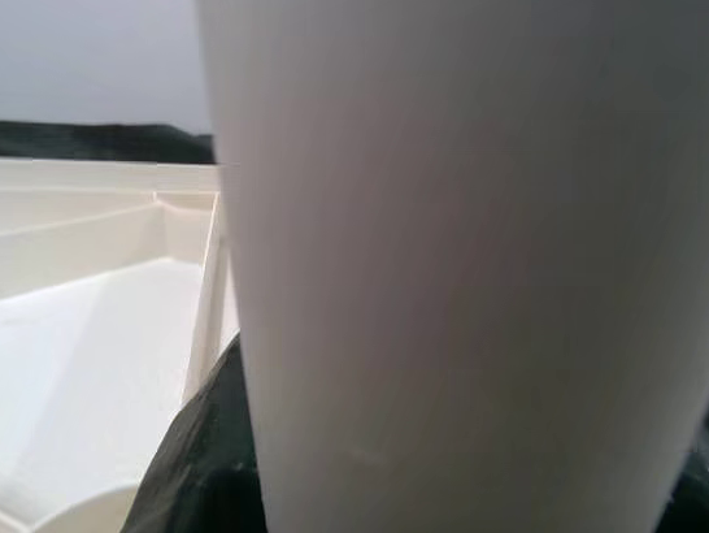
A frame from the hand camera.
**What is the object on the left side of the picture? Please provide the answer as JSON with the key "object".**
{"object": "white tray-like item with raised edges"}

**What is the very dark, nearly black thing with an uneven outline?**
Dark, sheet-like material

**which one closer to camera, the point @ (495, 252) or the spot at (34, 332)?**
The point @ (495, 252), I think.

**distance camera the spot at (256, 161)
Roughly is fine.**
It's roughly 5 cm from the lens.

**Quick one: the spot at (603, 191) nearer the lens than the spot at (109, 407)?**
yes

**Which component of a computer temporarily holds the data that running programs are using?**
Random-access memory (RAM)

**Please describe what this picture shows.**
A large, blurry, pale grey object with a smooth surface fills much of the view, with a white, rimmed item and dark material visible around it.

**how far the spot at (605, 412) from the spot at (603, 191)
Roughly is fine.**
Roughly 2 cm in a straight line.

